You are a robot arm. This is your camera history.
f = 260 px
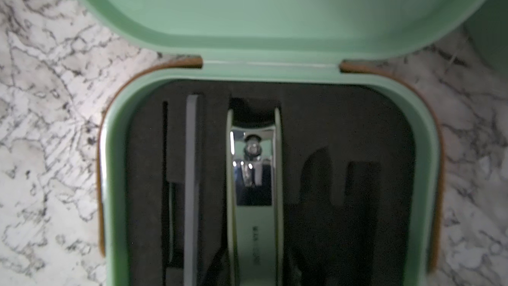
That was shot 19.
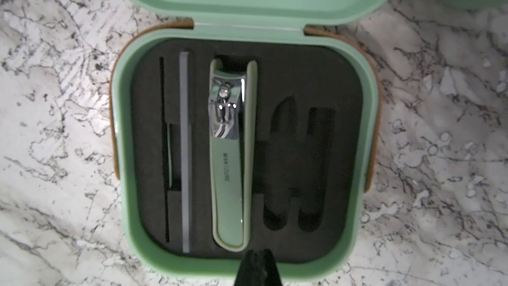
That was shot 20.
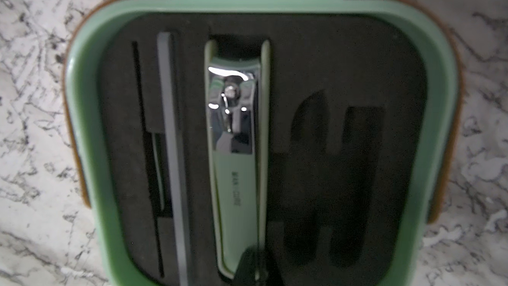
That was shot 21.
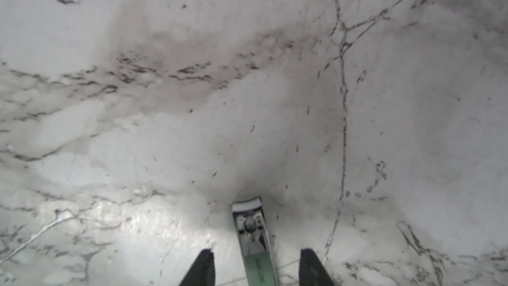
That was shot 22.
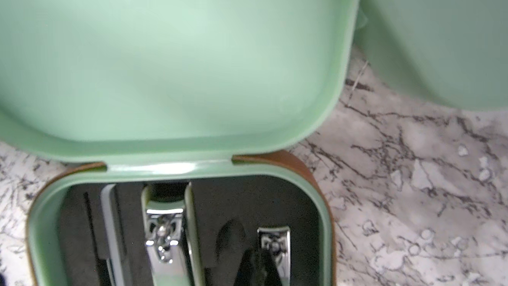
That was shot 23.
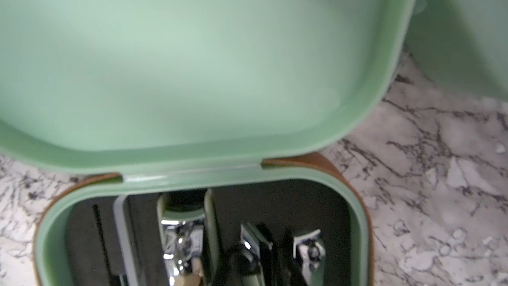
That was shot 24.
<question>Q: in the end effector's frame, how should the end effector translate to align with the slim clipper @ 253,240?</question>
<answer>0.3cm to the left / 1.5cm up</answer>
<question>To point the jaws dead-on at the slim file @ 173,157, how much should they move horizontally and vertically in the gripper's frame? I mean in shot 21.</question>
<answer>2.8cm to the left / 4.1cm up</answer>
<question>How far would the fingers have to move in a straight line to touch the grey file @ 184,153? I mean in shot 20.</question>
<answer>5.5cm</answer>
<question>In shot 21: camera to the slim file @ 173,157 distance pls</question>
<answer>8.3cm</answer>
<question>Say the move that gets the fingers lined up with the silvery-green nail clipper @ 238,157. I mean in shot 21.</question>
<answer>0.7cm to the left / 4.2cm up</answer>
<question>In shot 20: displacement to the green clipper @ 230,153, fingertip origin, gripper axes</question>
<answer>1.4cm to the left / 2.4cm up / 3.5cm forward</answer>
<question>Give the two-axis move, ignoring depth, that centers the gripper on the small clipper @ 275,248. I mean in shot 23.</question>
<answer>0.6cm to the right / 0.5cm up</answer>
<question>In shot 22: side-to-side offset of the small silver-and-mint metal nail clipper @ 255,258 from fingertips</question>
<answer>0.2cm to the left</answer>
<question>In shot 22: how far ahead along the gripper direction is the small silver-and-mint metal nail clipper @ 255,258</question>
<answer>0.8cm</answer>
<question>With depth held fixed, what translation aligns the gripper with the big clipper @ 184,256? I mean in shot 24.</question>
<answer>2.5cm to the left / 1.2cm up</answer>
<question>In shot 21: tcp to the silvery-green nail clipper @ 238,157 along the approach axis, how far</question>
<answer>0.6cm</answer>
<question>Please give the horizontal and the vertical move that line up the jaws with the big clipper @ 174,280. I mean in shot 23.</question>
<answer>3.2cm to the left / 0.5cm down</answer>
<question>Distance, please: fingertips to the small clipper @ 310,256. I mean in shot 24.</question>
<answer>1.9cm</answer>
